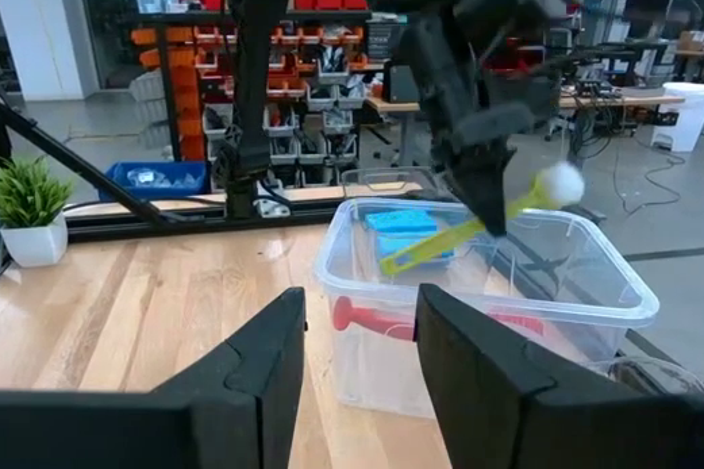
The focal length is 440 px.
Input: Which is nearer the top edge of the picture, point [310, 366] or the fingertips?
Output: the fingertips
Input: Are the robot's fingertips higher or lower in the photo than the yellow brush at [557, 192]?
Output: lower
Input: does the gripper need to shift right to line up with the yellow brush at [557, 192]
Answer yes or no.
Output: yes
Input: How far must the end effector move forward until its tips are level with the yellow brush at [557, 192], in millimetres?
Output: 298 mm
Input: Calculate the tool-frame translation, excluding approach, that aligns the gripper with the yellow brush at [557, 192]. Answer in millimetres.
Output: right by 216 mm, then down by 56 mm
